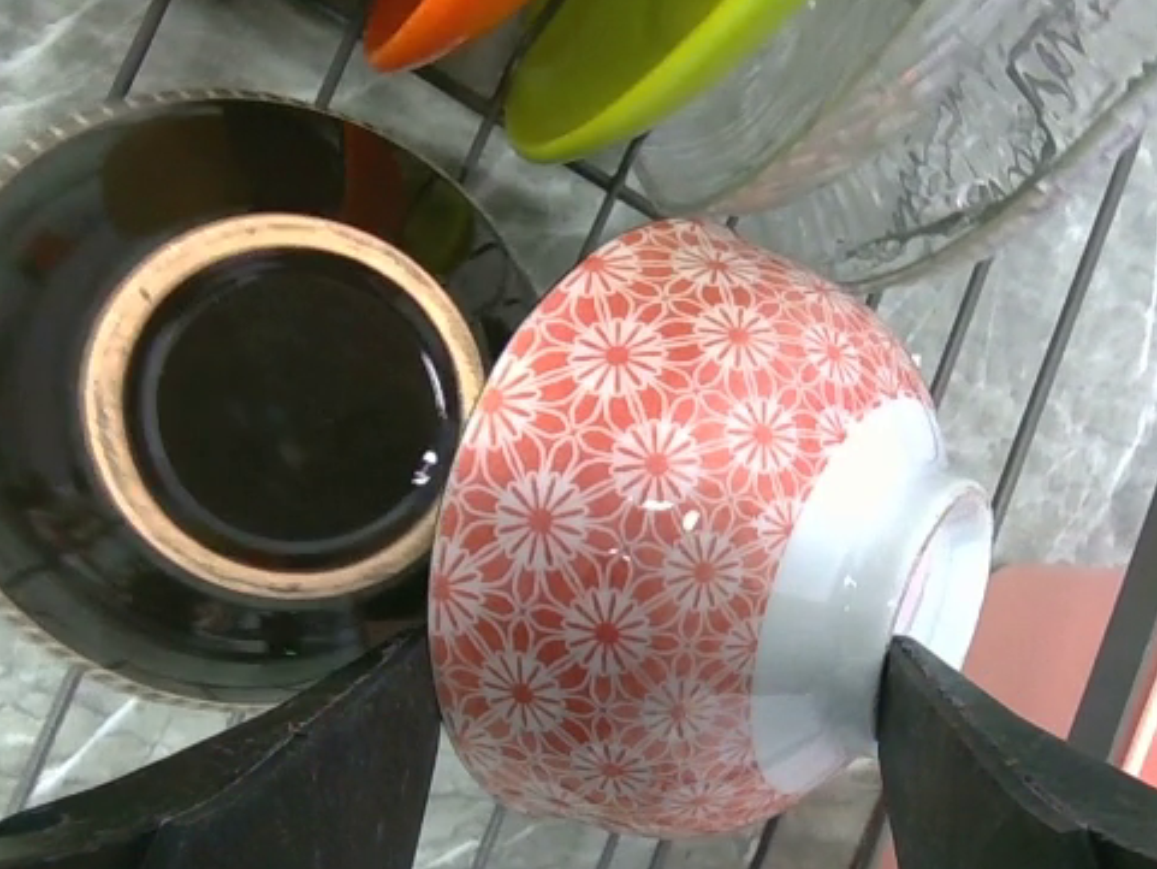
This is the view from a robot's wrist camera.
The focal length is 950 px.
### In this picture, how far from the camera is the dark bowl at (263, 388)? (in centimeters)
12.8 centimeters

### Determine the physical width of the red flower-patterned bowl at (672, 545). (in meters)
0.067 meters

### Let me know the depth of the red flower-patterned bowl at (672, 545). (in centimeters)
12.6 centimeters

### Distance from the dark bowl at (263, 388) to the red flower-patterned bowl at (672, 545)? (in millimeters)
60 millimeters

